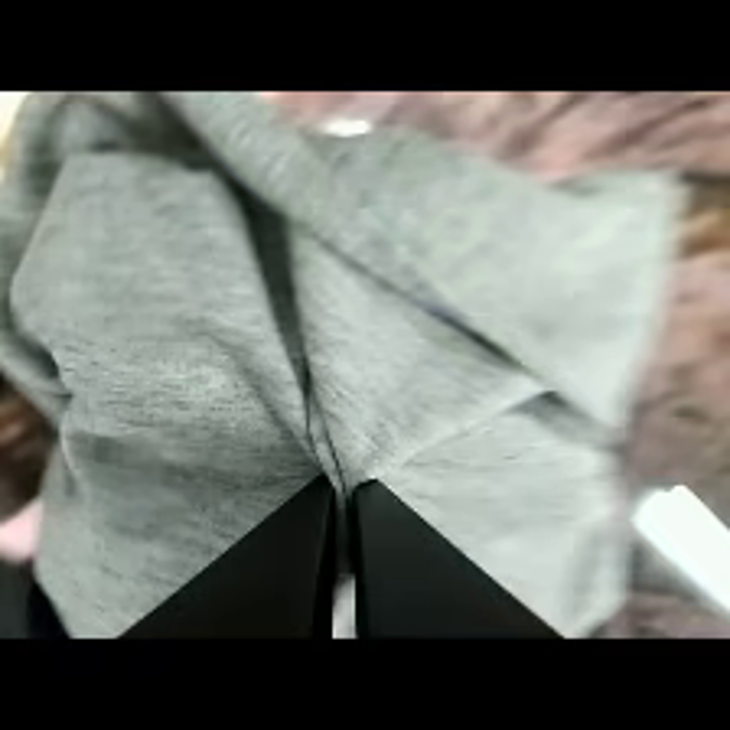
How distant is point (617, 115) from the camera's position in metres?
0.275

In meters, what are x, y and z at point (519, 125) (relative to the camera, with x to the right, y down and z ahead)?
(0.060, -0.084, 0.261)

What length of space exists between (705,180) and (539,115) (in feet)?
0.260

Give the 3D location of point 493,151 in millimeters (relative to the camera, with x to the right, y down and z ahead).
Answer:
(51, -75, 259)

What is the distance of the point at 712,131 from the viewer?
0.955ft

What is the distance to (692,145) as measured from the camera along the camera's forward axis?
28.9 cm

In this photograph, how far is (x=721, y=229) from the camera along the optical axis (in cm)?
30.5

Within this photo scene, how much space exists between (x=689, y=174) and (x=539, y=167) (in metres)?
0.067

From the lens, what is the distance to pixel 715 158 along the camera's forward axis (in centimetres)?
29.4

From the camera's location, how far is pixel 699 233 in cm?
30.2

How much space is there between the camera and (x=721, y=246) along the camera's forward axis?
1.007 ft

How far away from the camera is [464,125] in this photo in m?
0.253

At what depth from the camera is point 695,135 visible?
0.948 ft

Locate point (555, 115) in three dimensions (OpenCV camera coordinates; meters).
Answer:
(0.073, -0.089, 0.266)
